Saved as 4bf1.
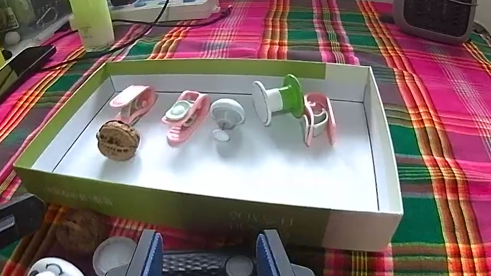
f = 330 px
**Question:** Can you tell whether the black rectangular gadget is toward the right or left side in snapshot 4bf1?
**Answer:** left

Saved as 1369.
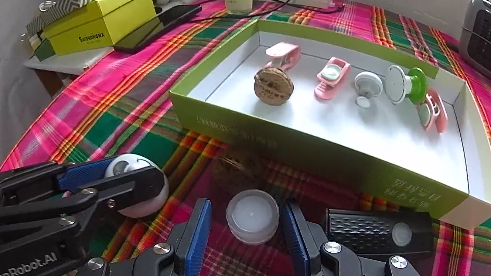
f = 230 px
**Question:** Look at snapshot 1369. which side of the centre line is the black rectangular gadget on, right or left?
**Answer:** right

